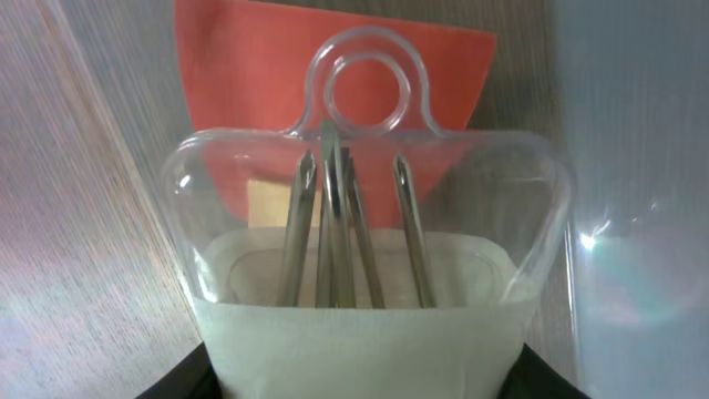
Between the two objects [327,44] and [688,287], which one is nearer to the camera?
[327,44]

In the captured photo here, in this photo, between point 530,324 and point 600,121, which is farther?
point 530,324

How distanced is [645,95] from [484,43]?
60 mm

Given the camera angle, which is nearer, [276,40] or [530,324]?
[276,40]

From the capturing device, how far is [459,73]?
0.384ft

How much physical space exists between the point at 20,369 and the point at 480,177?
0.25 metres

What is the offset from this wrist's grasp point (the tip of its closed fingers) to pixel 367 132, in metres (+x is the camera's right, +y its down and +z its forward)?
(0.006, -0.057, 0.028)

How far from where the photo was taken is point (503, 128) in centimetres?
12.8

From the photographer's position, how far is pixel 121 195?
149 mm

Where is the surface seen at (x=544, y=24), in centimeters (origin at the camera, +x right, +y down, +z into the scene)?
(6.4, -5.7, 11.7)

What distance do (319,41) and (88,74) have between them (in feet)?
0.30

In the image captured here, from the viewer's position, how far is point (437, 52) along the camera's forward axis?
0.11 m

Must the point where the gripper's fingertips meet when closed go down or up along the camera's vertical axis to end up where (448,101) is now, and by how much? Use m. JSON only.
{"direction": "up", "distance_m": 0.067}

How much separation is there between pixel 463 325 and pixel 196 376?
46 millimetres

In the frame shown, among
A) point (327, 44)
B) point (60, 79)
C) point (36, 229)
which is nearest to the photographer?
point (327, 44)

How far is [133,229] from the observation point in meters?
0.15

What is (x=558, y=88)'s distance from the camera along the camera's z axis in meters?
0.12

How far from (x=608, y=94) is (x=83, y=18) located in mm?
187

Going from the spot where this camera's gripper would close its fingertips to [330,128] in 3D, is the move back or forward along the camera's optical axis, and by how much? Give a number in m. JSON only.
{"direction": "forward", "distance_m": 0.026}

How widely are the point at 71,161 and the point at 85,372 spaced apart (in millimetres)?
115

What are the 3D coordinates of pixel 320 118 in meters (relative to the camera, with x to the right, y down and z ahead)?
(-0.010, -0.027, 0.122)

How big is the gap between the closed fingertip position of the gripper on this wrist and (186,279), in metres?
0.10

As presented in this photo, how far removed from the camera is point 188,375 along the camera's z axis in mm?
61

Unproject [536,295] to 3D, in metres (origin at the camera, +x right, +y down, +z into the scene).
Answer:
(0.076, 0.040, 0.147)

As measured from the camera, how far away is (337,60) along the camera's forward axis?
0.376 feet

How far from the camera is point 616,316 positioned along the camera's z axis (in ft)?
0.49

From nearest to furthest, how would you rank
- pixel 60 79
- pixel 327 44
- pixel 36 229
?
1. pixel 327 44
2. pixel 60 79
3. pixel 36 229
